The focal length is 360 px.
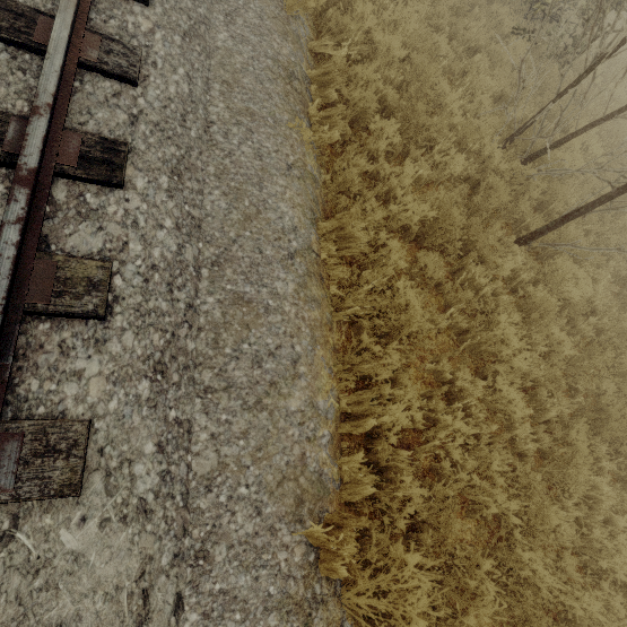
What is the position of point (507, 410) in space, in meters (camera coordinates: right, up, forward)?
(2.23, -1.11, 4.05)

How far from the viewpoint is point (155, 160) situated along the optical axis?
9.37 ft

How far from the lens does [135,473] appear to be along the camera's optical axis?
214 centimetres

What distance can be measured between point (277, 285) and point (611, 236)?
700 centimetres

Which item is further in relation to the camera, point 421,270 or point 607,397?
point 607,397

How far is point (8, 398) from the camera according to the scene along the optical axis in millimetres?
2009

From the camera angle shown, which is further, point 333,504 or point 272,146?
point 272,146

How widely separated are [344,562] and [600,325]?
5678mm

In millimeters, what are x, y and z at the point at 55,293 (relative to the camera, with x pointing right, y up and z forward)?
(-1528, 121, 2217)

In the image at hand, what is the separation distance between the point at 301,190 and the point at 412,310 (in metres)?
1.64

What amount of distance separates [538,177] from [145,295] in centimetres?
611

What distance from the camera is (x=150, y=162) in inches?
111

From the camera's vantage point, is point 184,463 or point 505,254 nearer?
point 184,463

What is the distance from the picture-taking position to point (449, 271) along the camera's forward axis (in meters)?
4.92

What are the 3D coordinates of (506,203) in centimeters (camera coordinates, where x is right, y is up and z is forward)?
(314, 178, 574)

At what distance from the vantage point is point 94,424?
6.98 ft

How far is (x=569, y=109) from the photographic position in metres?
7.32

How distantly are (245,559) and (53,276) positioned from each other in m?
2.13

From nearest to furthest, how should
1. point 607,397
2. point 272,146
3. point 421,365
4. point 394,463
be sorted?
1. point 394,463
2. point 272,146
3. point 421,365
4. point 607,397

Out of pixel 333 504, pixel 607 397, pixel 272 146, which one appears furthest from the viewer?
pixel 607 397

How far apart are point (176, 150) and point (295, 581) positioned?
333 centimetres

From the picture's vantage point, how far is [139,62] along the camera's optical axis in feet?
9.89

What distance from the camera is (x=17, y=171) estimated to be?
7.18ft
